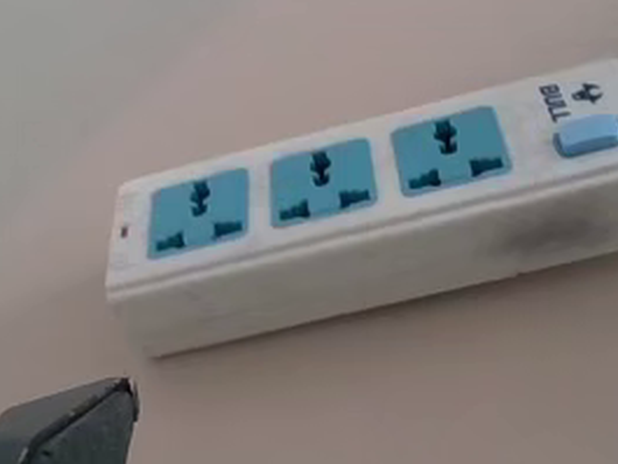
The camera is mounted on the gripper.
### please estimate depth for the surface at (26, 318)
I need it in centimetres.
33.3

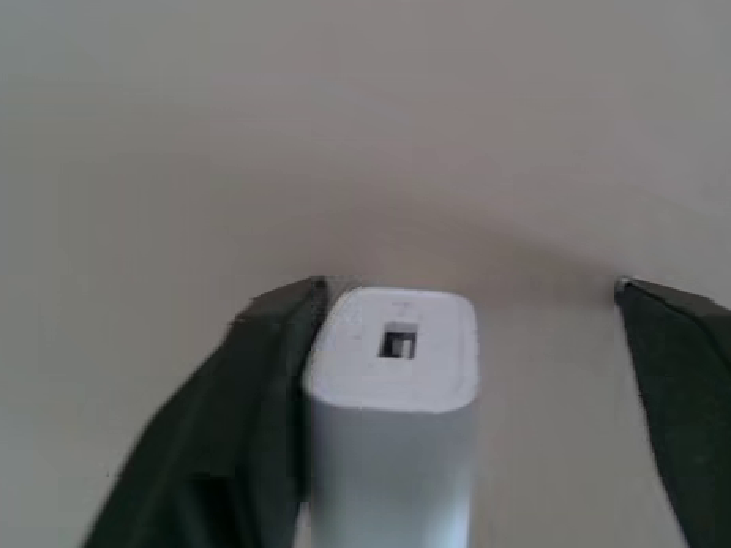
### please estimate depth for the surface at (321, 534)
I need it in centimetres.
8.9

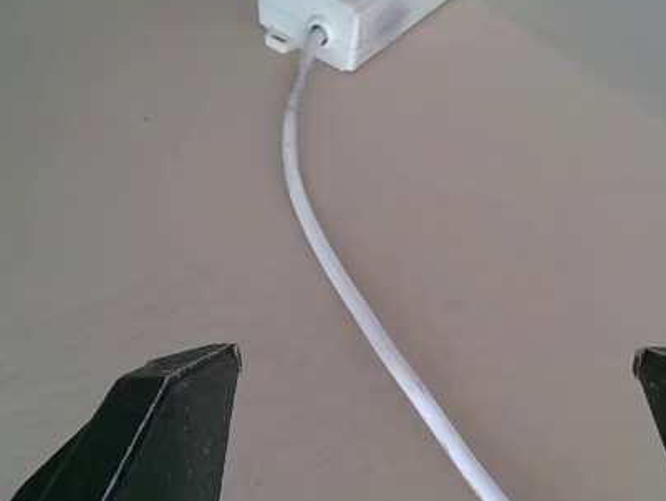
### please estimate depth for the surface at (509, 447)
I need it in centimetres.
22.1

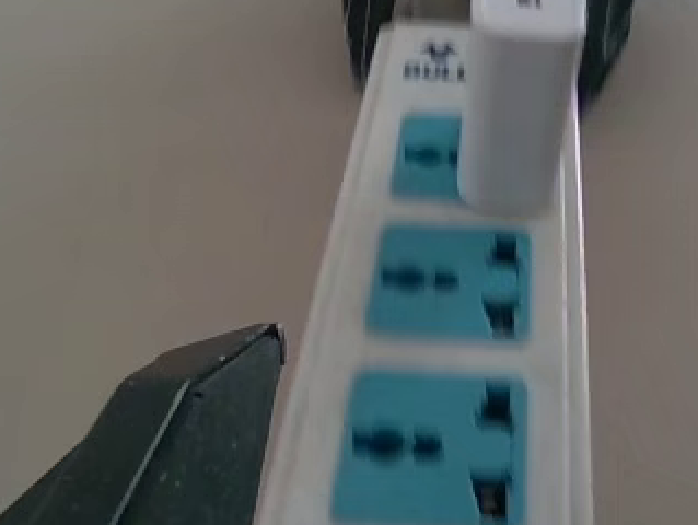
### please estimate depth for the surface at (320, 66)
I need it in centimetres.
29.2

